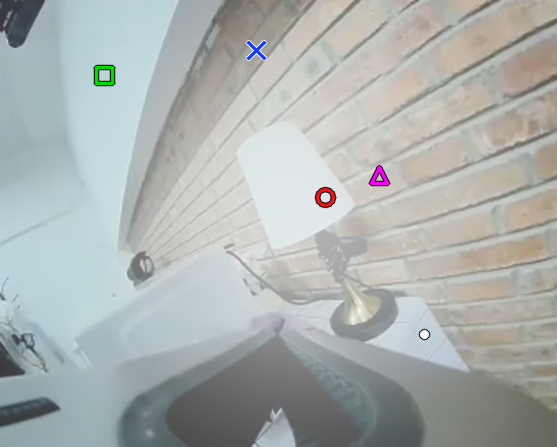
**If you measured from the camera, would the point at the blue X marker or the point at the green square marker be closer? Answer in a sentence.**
That would be the point at the blue X marker.

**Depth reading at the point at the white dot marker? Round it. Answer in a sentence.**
I'd estimate 15 in.

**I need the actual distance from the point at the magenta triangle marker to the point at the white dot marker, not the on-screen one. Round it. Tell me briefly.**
Looks like 11 in.

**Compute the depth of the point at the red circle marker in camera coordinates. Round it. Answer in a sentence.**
It's roughly 14 in from the lens.

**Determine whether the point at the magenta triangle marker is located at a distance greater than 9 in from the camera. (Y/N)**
Y.

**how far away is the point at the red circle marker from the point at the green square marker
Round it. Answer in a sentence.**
I'd say 37 in.

